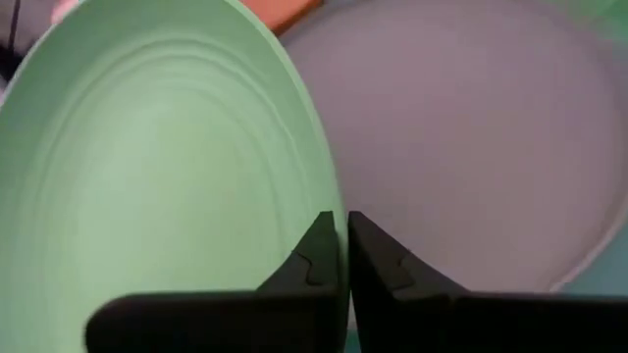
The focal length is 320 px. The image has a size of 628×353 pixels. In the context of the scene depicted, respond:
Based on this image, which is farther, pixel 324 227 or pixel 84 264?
pixel 84 264

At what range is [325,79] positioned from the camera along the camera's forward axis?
0.841 feet

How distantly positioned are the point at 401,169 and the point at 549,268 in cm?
9.3

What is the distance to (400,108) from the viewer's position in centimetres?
22.4

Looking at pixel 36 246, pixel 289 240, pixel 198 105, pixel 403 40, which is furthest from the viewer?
pixel 403 40

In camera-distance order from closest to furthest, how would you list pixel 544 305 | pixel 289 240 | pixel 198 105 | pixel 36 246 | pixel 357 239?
pixel 544 305 → pixel 357 239 → pixel 289 240 → pixel 198 105 → pixel 36 246

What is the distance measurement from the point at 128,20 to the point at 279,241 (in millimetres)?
129

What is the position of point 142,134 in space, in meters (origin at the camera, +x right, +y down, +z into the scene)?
(-0.087, -0.022, 0.161)

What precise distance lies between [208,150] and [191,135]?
1.2 centimetres

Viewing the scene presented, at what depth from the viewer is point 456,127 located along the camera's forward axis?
0.669 ft

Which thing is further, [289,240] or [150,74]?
[150,74]

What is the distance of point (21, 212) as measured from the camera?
0.176m

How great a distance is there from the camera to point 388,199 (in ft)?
0.666

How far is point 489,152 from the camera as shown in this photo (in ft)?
0.620

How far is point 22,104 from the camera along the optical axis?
168mm

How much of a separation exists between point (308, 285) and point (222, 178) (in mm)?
95

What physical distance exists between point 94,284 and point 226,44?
139 millimetres

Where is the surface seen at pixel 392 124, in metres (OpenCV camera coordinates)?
(0.055, -0.037, 0.222)

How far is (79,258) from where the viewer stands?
0.170m

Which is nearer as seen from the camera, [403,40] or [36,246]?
[36,246]

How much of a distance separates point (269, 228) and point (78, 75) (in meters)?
0.135

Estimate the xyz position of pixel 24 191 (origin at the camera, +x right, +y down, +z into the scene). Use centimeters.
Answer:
(-16.2, 0.8, 17.7)

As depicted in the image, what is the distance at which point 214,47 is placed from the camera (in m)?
0.140
